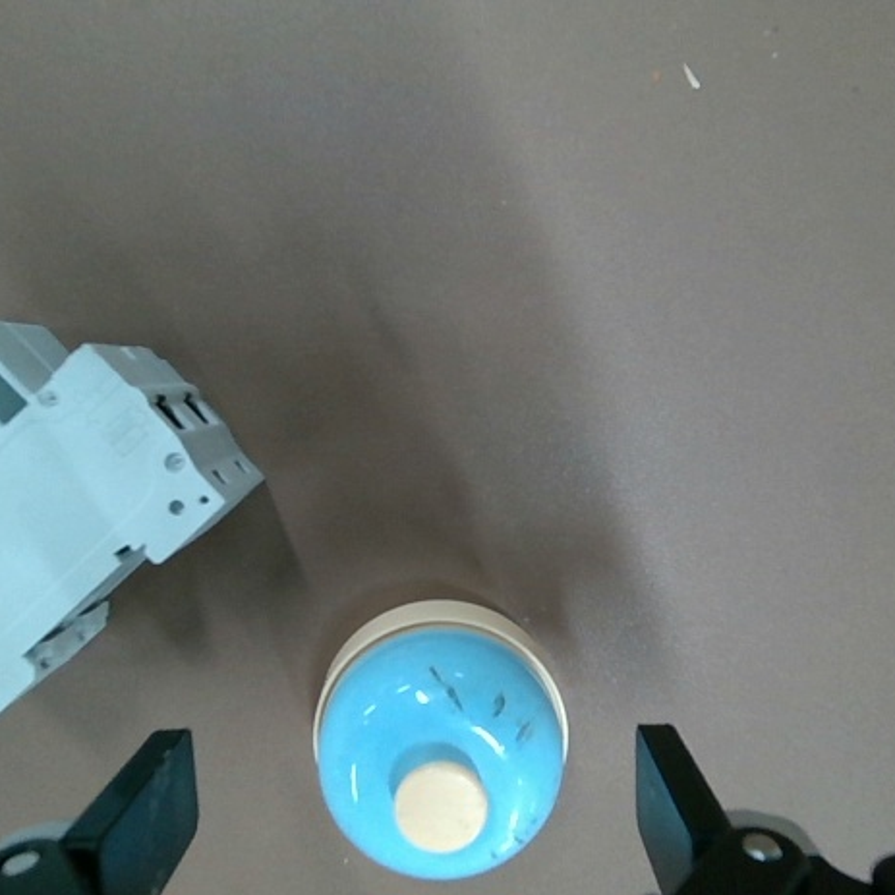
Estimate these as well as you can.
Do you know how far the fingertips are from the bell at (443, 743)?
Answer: 0.8 cm
